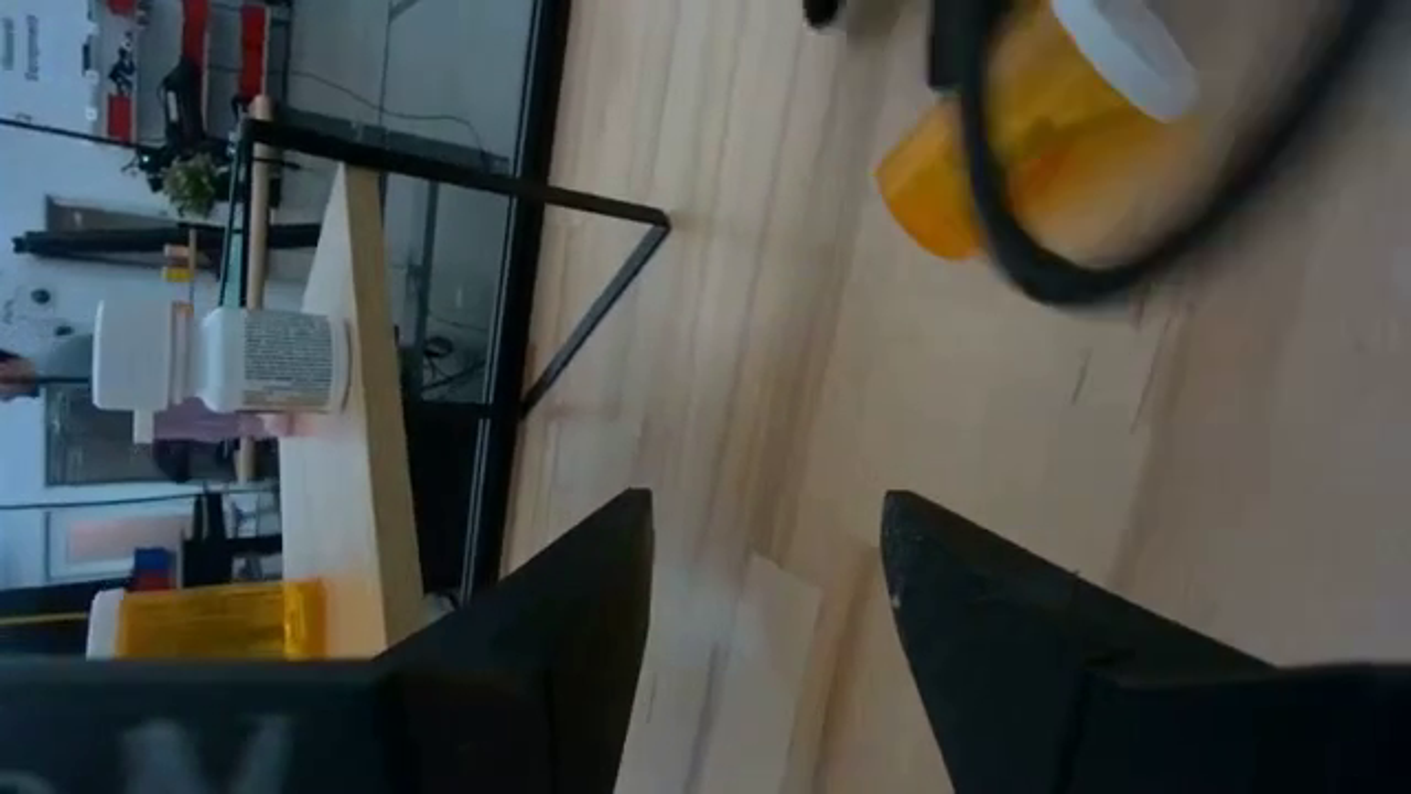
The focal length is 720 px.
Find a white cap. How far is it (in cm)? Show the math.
Pixel: (135, 320)
Edges: (133, 301), (133, 409)
Apparent span = 409 - 301 = 108 px
True span ≈ 3.2 cm
Depth = focal length × true span / apparent span = 720 × 3.2 / 108 = 21.3 cm
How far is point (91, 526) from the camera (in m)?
2.517
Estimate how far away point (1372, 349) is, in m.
0.144
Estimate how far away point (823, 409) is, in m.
0.265
